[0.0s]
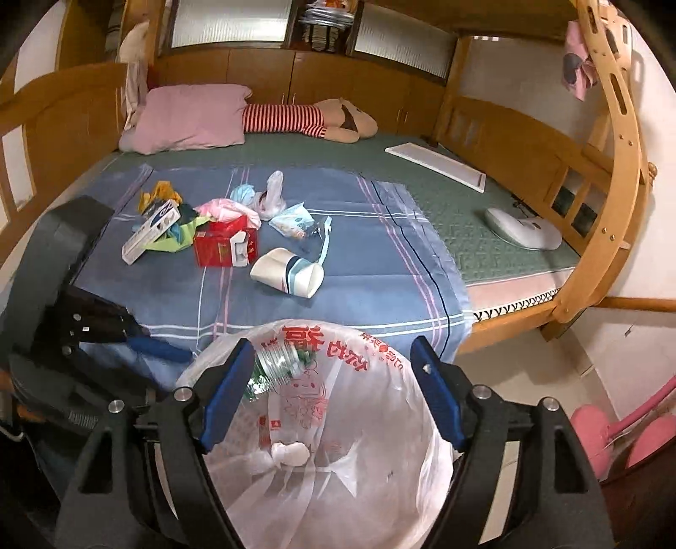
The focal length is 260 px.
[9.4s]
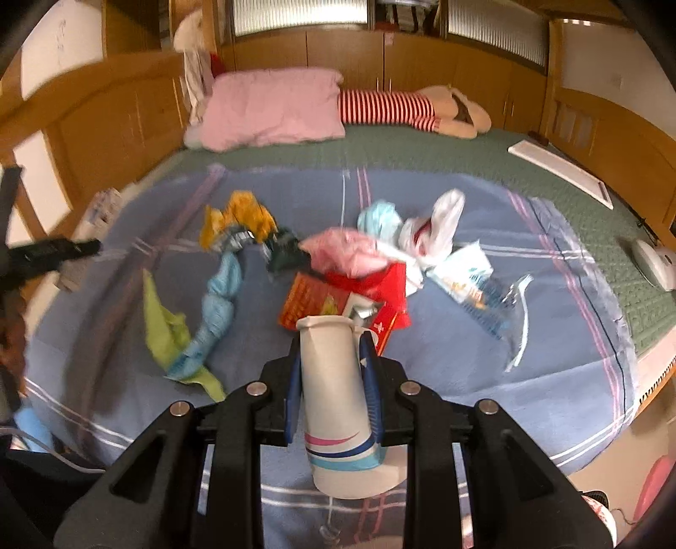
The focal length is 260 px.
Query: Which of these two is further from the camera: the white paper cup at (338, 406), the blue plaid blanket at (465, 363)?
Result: The blue plaid blanket.
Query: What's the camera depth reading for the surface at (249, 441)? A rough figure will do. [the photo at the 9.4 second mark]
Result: 5 centimeters.
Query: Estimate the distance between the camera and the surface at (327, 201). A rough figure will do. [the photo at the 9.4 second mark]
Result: 45 centimeters.
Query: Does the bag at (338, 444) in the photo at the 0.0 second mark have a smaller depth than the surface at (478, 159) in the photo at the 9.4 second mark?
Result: Yes.
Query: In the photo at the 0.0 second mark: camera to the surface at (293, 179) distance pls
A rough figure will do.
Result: 69 centimeters.
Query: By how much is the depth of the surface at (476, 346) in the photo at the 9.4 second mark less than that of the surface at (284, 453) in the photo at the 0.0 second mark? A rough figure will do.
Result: 10 centimeters.
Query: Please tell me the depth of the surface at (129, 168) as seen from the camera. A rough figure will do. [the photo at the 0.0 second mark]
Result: 66 centimeters.
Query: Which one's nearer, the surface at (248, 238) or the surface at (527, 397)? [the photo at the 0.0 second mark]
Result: The surface at (248, 238).
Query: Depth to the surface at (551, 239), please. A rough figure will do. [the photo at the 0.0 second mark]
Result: 68 centimeters.
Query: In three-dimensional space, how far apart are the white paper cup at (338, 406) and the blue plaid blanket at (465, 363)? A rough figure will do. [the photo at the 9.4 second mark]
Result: 19 centimeters.
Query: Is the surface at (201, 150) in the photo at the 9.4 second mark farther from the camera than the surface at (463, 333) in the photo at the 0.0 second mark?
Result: Yes.
